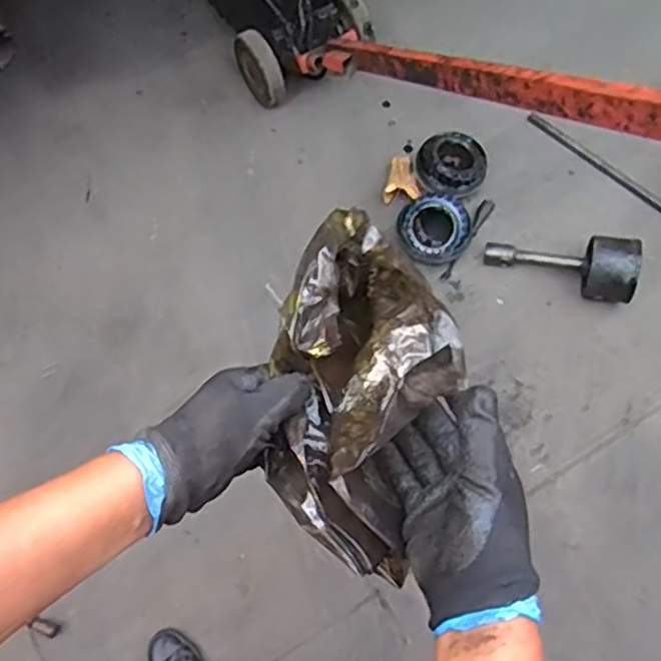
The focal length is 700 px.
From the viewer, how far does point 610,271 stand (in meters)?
1.419

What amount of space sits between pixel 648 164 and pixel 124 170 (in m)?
1.235

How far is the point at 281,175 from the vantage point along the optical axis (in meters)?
1.643

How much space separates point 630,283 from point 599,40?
2.763 feet

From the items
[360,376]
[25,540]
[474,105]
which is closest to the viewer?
[25,540]

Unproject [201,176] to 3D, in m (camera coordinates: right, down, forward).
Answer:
(-0.305, -0.364, 1.659)

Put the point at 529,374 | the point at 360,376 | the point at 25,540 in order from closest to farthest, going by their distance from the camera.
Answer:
the point at 25,540
the point at 360,376
the point at 529,374

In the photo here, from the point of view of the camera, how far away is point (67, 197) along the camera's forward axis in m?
1.651

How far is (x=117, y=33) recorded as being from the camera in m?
1.847

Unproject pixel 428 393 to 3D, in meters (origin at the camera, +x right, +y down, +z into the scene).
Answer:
(0.064, 0.041, 0.463)

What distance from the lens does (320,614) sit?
130.0 centimetres

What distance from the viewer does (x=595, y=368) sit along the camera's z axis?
1.471 meters

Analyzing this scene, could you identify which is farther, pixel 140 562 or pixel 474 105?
pixel 474 105

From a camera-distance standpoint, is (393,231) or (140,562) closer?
(140,562)

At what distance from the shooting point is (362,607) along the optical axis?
4.275 feet

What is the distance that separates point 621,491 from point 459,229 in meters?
0.619

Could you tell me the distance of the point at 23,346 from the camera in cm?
151.6

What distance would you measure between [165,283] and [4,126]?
619 millimetres

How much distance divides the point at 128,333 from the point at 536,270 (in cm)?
90.9

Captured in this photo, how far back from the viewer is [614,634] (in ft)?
4.296

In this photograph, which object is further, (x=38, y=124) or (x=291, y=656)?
(x=38, y=124)

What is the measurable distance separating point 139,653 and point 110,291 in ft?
2.444

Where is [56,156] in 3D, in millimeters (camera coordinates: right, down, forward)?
(-668, -424, 1709)
